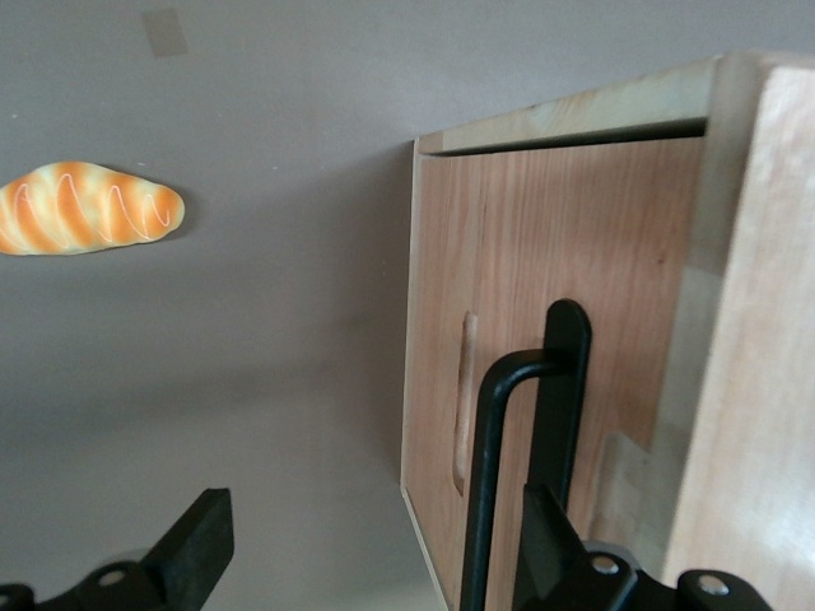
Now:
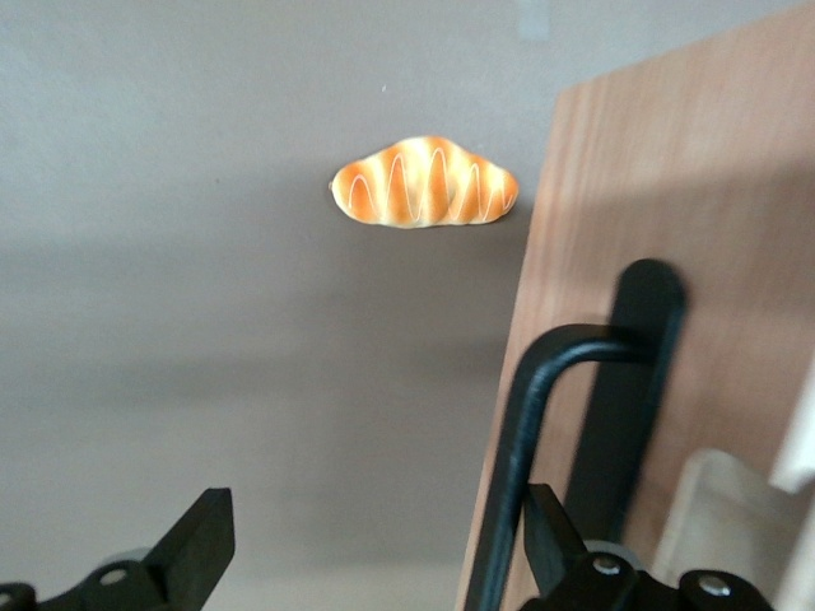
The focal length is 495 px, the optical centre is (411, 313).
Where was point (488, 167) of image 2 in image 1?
[135, 186]
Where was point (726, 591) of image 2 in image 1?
on the gripper
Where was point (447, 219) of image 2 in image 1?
[103, 242]
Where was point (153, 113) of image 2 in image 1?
out of view
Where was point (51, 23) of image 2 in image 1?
out of view
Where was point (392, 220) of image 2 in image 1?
[39, 249]
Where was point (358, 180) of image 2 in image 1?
out of view
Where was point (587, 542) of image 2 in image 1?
on the gripper
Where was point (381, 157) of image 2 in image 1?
[8, 187]
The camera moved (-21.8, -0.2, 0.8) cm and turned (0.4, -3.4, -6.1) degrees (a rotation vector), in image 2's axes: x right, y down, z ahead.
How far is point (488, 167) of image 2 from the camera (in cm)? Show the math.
Match in image 1: (135, 186)
Lens distortion: small
Corrected for the turn = (135, 186) rotated by (-0.4, 3.4, 6.1) degrees = (187, 167)
Parallax in x = 187 - 488 = -301 px
Pixels from centre = 187 - 411 = -224 px
Depth = (focal length * move right - pixels from centre * move ahead) / parallax = (495 * (-21.8) - (-224) * 0.8) / (-301) = (-10791 - (-179.2)) / (-301) = -10611.8 / (-301) = 35.3 cm
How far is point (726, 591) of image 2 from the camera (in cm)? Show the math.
Match in image 1: it moves with the camera, so can't triangulate
Depth ~ 9.1 cm
